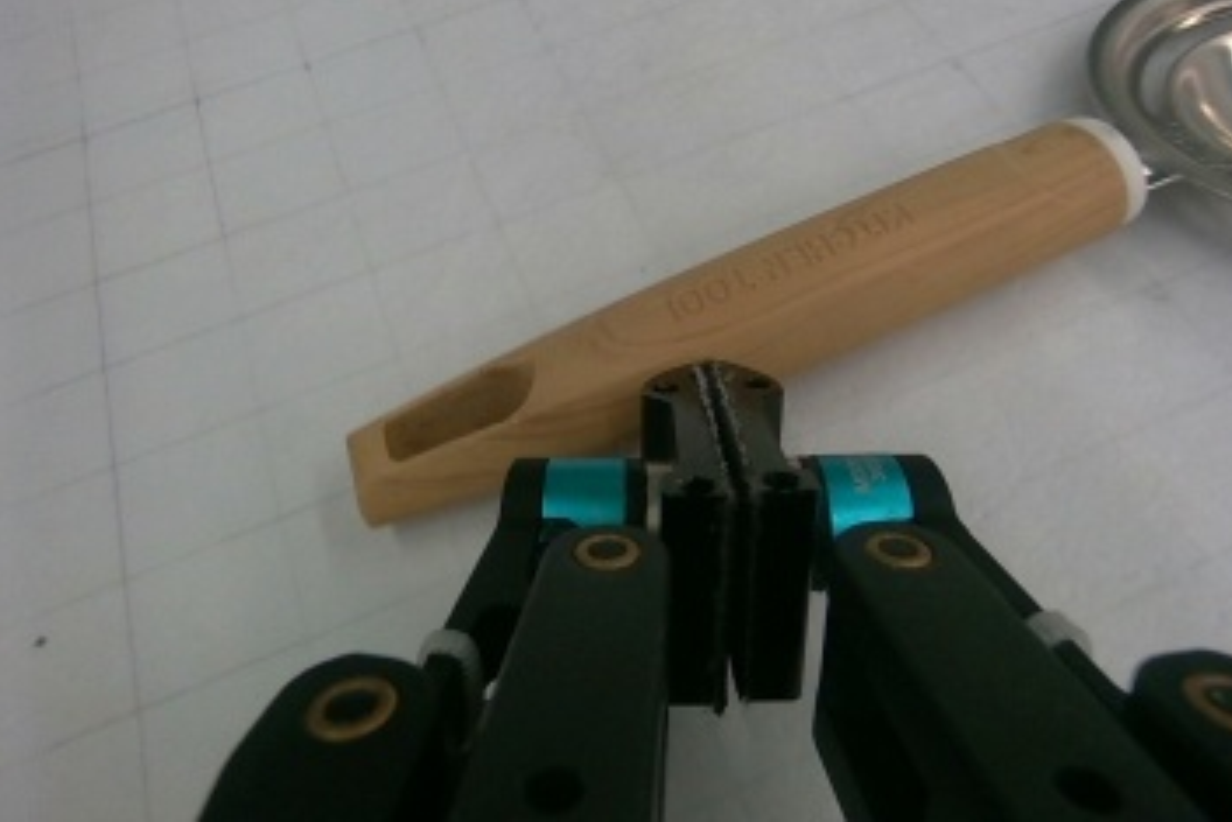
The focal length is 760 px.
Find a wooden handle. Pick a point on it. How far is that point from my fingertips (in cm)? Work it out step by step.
Where the fingertips would meet: at (686, 445), depth ≈ 11.2 cm
Wooden handle: at (761, 313), depth ≈ 11.3 cm
Ahead = object depth - fingertip depth = 11.3 - 11.2 = 0.1 cm
Right of the fingertips ≈ 1.1 cm
Down from the fingertips ≈ -2.0 cm
Straight-line distance = sqrt(ahead^2 + right^2 + down^2) = sqrt(0.1^2 + 1.1^2 + (-2.0)^2) = 2.3 cm
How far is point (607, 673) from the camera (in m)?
0.053
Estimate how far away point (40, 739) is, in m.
0.103
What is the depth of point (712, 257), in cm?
13.1
